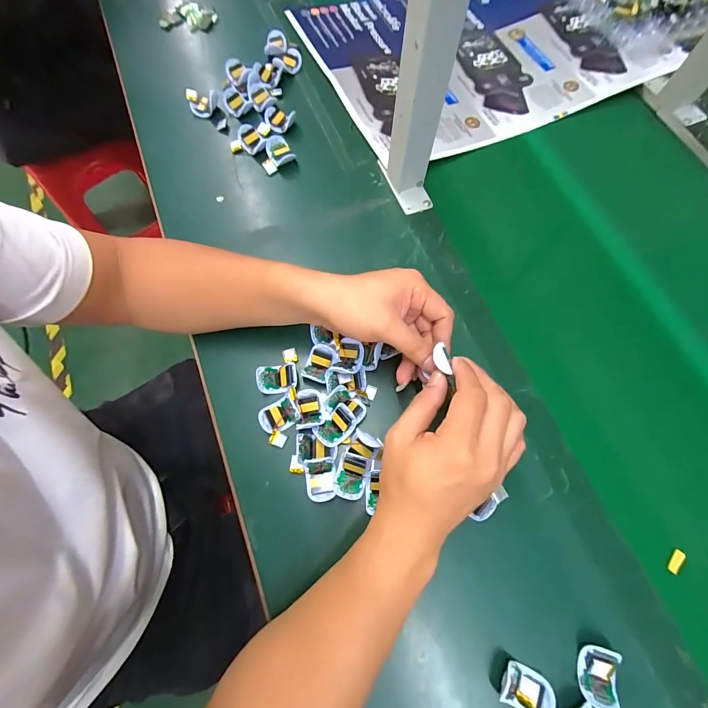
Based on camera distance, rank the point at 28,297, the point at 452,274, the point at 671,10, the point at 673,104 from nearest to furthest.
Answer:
the point at 28,297 → the point at 452,274 → the point at 673,104 → the point at 671,10

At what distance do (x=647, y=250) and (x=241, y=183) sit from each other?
2.072ft

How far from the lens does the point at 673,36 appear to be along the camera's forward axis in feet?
1.883

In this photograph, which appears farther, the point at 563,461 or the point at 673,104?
the point at 673,104

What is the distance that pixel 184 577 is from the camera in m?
0.501

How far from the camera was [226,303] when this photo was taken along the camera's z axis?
1.169 ft

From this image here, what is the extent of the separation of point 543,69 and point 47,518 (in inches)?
33.05

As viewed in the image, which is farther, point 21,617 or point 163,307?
point 163,307

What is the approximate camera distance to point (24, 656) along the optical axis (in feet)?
0.712

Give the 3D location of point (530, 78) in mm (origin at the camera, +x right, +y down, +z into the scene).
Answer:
(276, -432, 567)

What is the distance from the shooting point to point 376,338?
1.035ft

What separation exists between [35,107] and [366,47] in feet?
2.372

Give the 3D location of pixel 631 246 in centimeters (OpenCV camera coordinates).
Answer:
(45.3, -17.6, 59.0)

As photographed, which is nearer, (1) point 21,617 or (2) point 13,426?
(1) point 21,617

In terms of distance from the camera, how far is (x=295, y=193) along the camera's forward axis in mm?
496

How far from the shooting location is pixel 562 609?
327 mm

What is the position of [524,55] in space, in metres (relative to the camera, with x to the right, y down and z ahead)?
(0.278, -0.485, 0.588)

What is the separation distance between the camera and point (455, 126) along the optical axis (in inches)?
21.13

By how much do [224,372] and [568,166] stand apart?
59.2cm

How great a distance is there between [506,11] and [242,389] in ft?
2.564

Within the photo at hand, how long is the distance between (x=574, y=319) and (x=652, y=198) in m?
0.238

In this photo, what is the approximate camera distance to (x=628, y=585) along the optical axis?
0.318 meters

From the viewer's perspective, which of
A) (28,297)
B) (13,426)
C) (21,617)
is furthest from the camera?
(28,297)
